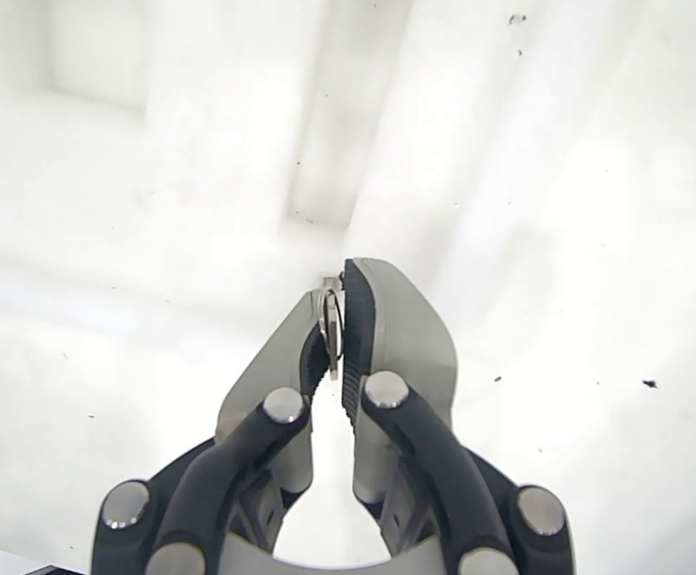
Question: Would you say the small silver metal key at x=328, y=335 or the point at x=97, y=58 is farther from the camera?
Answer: I'd go with the point at x=97, y=58.

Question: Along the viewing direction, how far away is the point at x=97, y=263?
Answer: 18.7 centimetres, roughly.

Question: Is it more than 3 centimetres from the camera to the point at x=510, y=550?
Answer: Yes.

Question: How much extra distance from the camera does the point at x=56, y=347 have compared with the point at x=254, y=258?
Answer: Approximately 5.6 centimetres.

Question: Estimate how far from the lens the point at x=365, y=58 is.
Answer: The point at x=365, y=58 sits about 12.8 centimetres away.

